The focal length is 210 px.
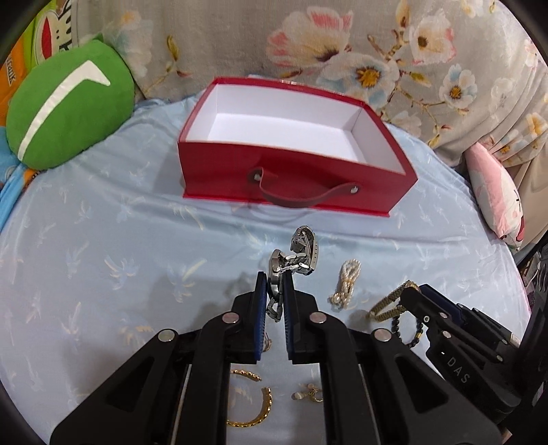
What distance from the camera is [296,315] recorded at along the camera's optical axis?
0.256 feet

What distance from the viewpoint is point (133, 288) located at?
17.6 cm

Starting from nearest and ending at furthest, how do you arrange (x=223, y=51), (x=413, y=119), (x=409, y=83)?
(x=223, y=51)
(x=409, y=83)
(x=413, y=119)

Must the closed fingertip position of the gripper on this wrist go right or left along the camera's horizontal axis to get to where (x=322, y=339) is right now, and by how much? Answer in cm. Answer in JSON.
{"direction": "right", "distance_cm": 1.7}

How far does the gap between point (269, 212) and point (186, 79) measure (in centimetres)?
40.8

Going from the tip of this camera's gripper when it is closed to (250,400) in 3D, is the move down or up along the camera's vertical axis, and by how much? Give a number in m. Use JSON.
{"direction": "down", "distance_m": 0.121}

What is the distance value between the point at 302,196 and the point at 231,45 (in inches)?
15.10

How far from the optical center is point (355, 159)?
1.269 feet

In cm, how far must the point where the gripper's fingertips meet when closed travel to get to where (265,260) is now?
9.9

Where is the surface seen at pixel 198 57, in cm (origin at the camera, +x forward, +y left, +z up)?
(34.7, 17.0, 37.3)

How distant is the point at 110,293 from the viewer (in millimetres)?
165

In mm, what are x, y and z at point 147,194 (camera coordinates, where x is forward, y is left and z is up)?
(249, 171, 37)

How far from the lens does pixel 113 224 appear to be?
0.215 meters

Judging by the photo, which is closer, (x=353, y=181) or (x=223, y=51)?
(x=353, y=181)

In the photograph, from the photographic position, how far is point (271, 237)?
0.244 meters

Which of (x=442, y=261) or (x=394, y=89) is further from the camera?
(x=394, y=89)

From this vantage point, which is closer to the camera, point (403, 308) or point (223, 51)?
point (403, 308)

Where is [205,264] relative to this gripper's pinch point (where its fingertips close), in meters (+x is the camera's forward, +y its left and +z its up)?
(0.082, 0.072, -0.010)

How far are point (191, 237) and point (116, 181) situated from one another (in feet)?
0.577

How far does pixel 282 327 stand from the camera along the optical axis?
7.33 inches

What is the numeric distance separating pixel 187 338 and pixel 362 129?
46.9 cm

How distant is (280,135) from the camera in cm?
38.4

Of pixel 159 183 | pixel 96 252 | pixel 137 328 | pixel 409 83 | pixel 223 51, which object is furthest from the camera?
pixel 409 83

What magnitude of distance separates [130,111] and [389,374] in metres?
0.599

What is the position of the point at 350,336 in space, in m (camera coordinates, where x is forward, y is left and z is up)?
(0.062, -0.027, -0.040)

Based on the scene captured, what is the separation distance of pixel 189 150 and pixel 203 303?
6.36 inches

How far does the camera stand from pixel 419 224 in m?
0.331
